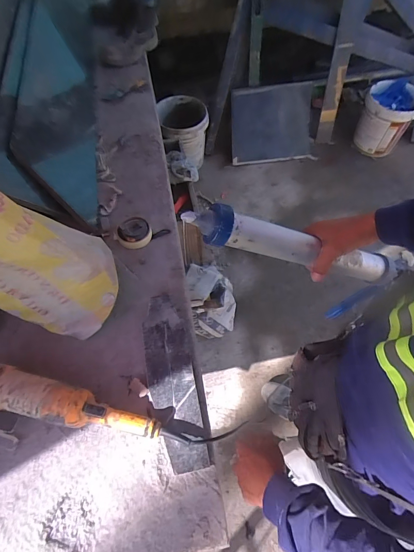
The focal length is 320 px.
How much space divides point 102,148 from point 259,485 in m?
0.91

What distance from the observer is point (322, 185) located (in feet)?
5.97

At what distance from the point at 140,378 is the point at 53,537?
0.26 meters

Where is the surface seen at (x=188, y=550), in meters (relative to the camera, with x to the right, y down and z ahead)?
(-0.028, 0.414, 0.486)

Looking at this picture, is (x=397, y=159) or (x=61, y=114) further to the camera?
(x=397, y=159)

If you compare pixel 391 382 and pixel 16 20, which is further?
pixel 16 20

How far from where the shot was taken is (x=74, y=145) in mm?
902

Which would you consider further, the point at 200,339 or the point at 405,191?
the point at 405,191

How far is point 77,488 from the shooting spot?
52.9 centimetres

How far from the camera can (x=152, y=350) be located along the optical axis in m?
0.62

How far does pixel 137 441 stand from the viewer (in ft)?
1.83

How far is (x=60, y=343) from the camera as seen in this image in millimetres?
659

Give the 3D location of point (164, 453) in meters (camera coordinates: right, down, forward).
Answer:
(-0.073, 0.303, 0.551)

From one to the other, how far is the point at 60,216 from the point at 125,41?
0.84m

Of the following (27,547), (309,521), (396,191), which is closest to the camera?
(309,521)

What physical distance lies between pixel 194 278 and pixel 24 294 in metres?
0.66

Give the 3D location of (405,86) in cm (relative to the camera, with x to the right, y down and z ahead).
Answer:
(114.9, -109.2, 186.0)

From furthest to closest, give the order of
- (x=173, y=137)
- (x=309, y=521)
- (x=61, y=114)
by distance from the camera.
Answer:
(x=173, y=137) → (x=61, y=114) → (x=309, y=521)

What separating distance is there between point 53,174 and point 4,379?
19.97 inches

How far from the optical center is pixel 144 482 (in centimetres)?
52.8

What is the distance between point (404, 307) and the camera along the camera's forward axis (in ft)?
1.09

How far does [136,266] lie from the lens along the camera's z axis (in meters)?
0.74

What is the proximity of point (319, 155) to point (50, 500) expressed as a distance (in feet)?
6.68
